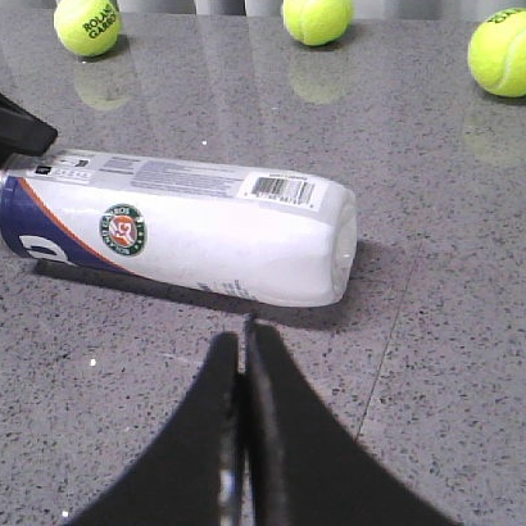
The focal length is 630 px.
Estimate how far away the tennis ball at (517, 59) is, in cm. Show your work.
Actual span ≈ 6.4 cm
Endpoints: (517, 8), (517, 96)
Span in pixels = 96 - 8 = 88 px
Depth = focal length * actual span / span in pixels = 630 * 6.4 / 88 = 45.8 cm
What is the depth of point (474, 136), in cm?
46.3
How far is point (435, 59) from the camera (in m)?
0.57
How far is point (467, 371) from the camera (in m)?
0.30
